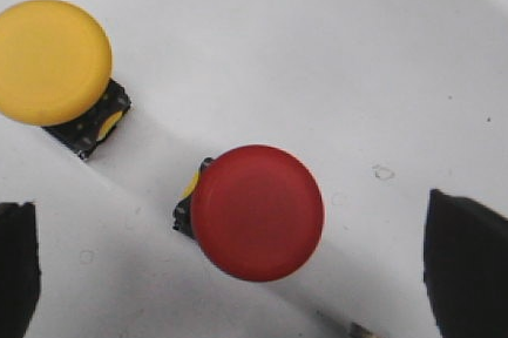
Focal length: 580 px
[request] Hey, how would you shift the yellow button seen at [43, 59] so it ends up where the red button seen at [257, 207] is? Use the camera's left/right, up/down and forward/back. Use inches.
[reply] Right by 2.4 inches / down by 1.7 inches / back by 0.1 inches
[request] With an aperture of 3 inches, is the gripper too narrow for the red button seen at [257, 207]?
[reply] No
